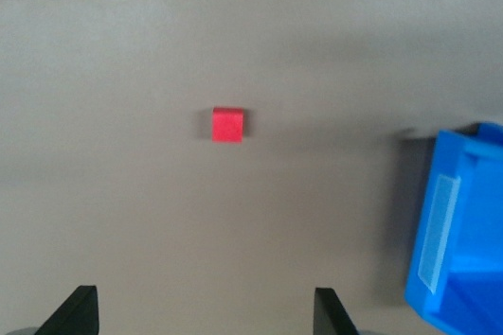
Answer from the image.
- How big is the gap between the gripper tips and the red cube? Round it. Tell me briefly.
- Distance from the fingertips to the red cube: 28 centimeters.
